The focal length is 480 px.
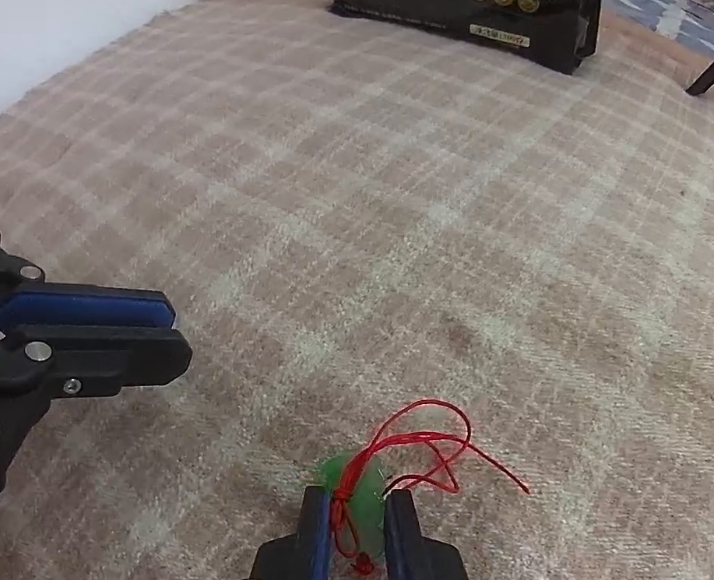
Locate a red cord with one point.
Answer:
(428,442)

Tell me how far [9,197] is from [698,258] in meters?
0.385

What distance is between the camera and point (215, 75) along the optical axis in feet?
1.013

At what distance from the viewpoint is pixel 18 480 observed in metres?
0.131

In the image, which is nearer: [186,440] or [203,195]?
[186,440]

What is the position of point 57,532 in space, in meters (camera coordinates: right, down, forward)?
(-0.098, 0.074, 0.118)

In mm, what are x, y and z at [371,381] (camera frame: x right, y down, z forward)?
(5, 28, 146)

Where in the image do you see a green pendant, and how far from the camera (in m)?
[366,502], 0.119 m

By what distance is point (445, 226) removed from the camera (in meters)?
0.189

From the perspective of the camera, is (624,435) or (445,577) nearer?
(445,577)

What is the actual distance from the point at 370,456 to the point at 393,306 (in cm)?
5.5

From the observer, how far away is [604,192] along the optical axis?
203 mm

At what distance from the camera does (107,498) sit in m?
0.125

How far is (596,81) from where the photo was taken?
29.1cm

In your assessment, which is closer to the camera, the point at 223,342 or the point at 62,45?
the point at 223,342

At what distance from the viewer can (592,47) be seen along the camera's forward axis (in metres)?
0.318

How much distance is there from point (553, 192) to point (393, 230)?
0.258 ft

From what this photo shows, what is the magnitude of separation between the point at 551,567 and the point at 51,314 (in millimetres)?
155

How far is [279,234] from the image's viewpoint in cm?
19.2
